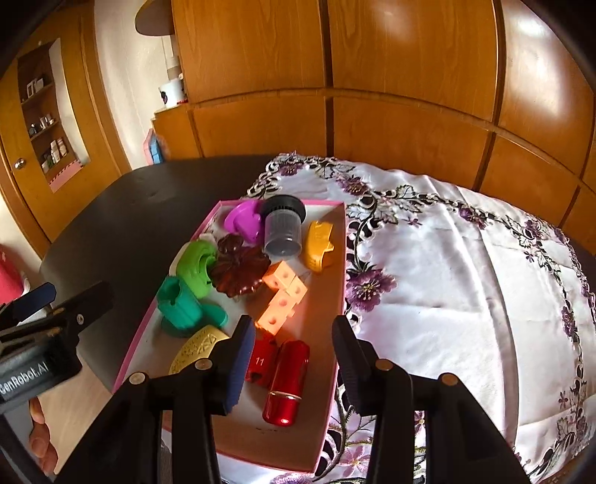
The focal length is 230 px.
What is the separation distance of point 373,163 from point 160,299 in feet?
1.67

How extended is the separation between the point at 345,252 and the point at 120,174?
195.7 centimetres

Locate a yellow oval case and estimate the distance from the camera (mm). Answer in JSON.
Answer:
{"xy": [197, 348], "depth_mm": 174}

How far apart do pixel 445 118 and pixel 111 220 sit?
79.9 centimetres

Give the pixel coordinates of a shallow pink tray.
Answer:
(238, 203)

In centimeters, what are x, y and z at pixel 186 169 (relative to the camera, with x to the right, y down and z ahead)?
(-29.1, -25.0, 54.5)

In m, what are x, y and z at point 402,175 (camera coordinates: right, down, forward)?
(0.221, -0.173, 0.405)

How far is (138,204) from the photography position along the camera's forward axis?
1.474 feet

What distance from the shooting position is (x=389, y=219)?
0.31 m

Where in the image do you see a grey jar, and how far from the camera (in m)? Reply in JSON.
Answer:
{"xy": [283, 227], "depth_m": 0.252}

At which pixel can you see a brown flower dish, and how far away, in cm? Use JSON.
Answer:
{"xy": [242, 271], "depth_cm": 21.8}

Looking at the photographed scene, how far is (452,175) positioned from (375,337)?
0.47m

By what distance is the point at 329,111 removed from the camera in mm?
426

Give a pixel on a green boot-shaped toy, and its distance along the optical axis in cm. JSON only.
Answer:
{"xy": [183, 305], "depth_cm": 18.4}

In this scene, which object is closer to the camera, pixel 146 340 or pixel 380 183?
pixel 146 340

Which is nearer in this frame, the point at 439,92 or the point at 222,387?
the point at 222,387

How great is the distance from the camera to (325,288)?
0.24m

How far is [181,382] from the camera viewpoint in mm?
62

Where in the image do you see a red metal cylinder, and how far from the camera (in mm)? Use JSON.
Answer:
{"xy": [287, 379], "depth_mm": 156}

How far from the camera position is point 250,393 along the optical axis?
0.556 ft

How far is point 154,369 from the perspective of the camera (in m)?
0.18

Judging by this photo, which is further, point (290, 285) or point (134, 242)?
point (134, 242)

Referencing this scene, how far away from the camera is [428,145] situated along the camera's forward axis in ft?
1.31
